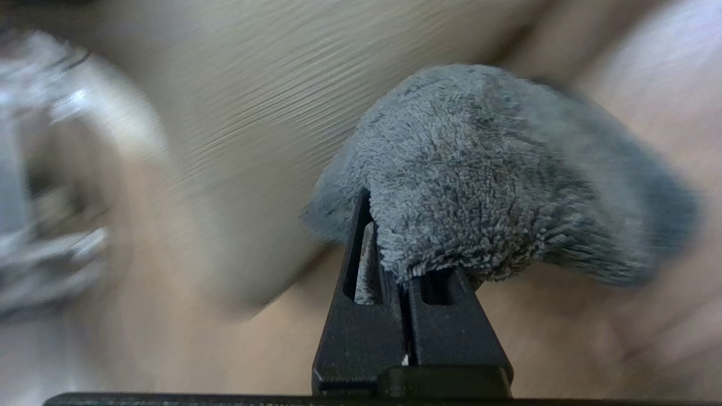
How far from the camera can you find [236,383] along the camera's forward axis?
496 millimetres

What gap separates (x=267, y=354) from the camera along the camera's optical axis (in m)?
0.425

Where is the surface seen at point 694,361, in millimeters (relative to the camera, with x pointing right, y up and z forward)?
(174, -80, 188)

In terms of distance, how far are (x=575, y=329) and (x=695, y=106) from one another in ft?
0.445

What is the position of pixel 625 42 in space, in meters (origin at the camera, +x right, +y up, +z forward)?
(0.122, 0.078, 0.165)

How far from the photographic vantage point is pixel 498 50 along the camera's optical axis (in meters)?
0.195

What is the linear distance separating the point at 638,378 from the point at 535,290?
2.83 inches

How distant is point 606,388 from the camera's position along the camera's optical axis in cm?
21.9

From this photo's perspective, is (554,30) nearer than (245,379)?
Yes

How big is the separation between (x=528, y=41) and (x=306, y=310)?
0.298 m

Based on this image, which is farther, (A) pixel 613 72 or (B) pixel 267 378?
(B) pixel 267 378

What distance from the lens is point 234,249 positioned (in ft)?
0.863

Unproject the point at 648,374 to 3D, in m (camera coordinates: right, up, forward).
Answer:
(0.162, -0.094, 0.203)

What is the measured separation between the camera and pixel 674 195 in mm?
162

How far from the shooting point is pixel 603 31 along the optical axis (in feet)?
0.556

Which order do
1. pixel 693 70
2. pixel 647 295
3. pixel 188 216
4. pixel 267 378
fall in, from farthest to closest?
pixel 267 378 → pixel 188 216 → pixel 647 295 → pixel 693 70

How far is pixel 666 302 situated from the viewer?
0.189 metres

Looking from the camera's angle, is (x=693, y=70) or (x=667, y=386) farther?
(x=667, y=386)

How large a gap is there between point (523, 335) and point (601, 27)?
7.14 inches

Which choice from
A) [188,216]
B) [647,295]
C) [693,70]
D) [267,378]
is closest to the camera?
[693,70]

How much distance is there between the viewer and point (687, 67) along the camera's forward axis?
15.4 cm

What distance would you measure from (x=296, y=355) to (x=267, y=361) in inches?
2.55

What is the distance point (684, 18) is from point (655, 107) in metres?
0.037
